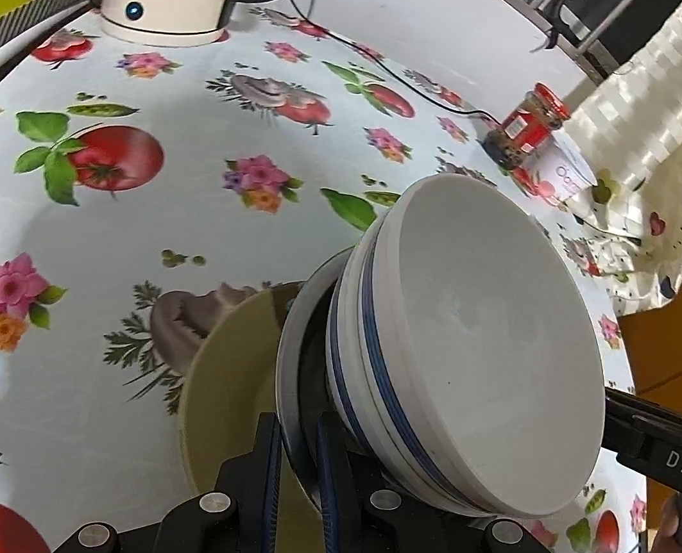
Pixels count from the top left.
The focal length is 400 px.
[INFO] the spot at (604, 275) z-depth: 67.7 cm
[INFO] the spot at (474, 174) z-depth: 46.0 cm
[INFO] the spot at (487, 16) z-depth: 56.6 cm
